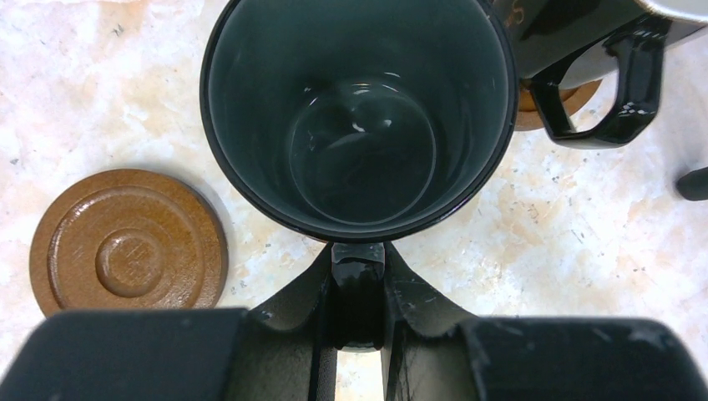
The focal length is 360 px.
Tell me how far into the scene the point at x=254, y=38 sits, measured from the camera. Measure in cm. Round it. Roughly 12 centimeters
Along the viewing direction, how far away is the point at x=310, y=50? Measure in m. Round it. Roughly 0.14 meters
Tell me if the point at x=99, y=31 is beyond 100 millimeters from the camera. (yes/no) Yes
